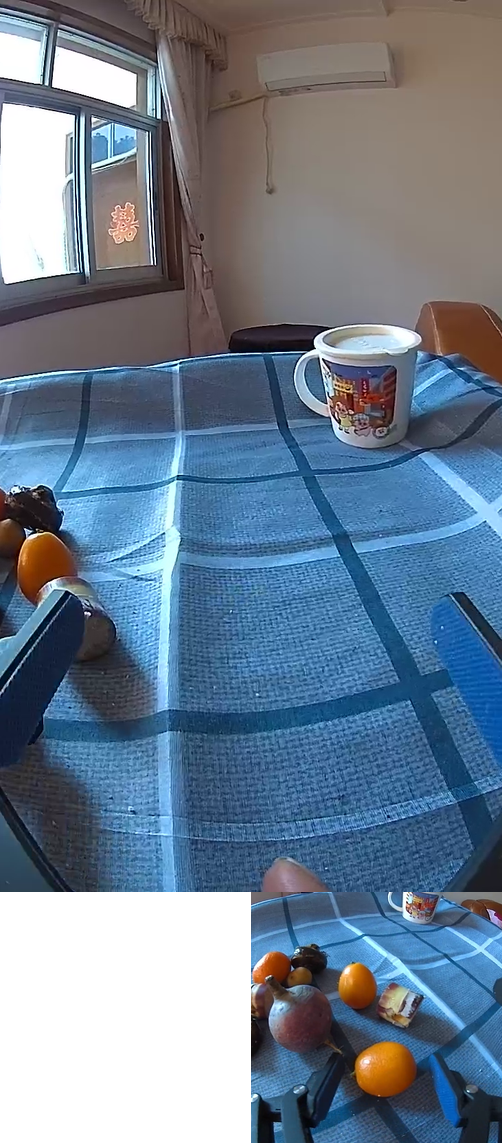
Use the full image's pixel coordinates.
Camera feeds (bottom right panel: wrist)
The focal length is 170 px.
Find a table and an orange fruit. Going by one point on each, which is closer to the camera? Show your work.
Table: at (446, 955), depth ≈ 25.6 cm
Orange fruit: at (385, 1073), depth ≈ 9.4 cm
Compare the depths: 9.4 < 25.6
Answer: orange fruit
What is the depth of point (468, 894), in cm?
187.9
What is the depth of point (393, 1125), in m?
0.096
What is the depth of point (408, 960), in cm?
22.1
